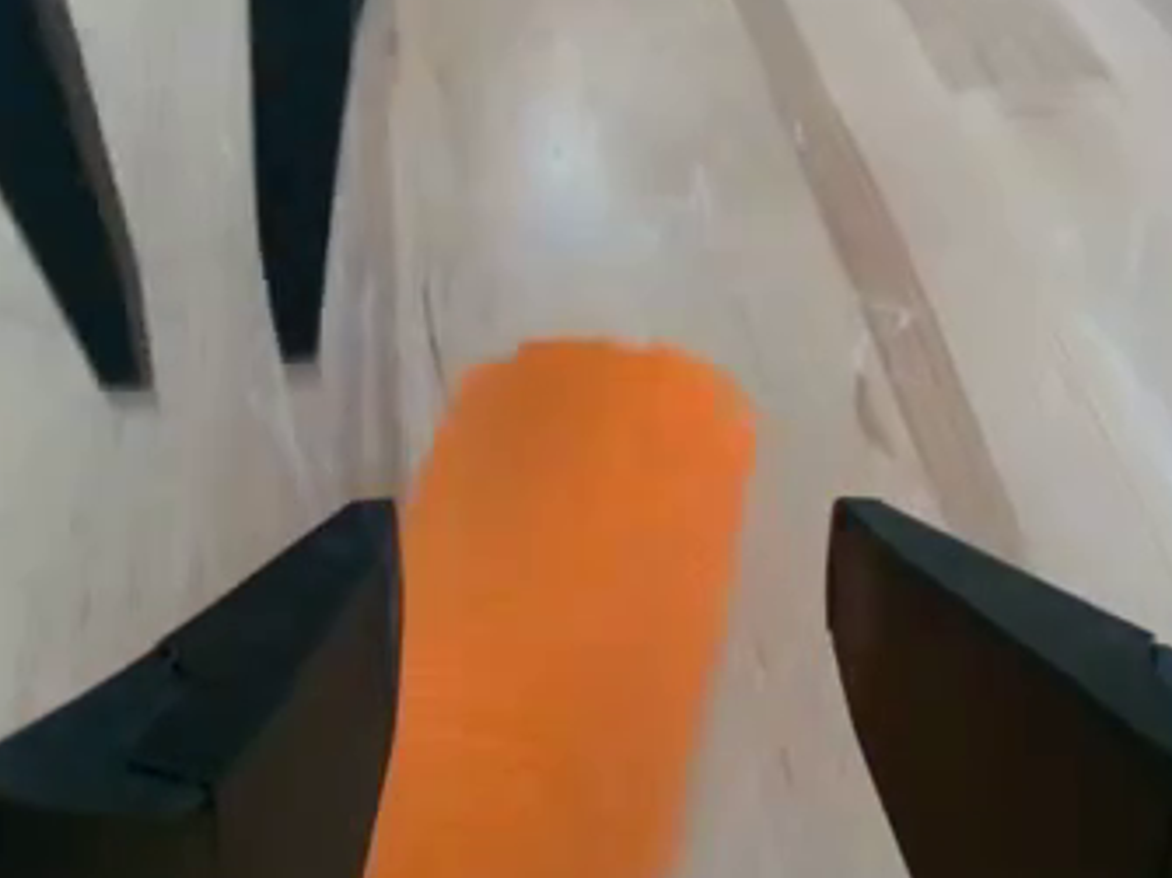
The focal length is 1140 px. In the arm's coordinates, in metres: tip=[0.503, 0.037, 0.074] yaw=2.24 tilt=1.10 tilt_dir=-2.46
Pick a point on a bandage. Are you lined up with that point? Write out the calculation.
Bandage: pixel (561, 620)
Where the gripper would land, going straight down: (599, 771)
Error right in the picture ≈ -0.004 m
Error up in the picture ≈ 0.020 m
Picture right, in the arm's axes = (cos(yaw), sin(yaw)) = (cos(2.24), sin(2.24)) = (-0.620, 0.784)
Picture up, in the arm's axes = (-sin(yaw), cos(yaw)) = (-0.784, -0.620)
Move = error right · picture right + error up · picture up = -0.004 · (-0.620, 0.784) + 0.020 · (-0.784, -0.620) = (-0.013, -0.016) m
Goal = tip + move = (0.503, 0.037) + (-0.013, -0.016) = (0.490, 0.021) m
Length of the move = √((-0.013)² + (-0.016)²) = 0.021 m
Lined up (within 0.02 m)? 0.021 ≥ 0.02, so no
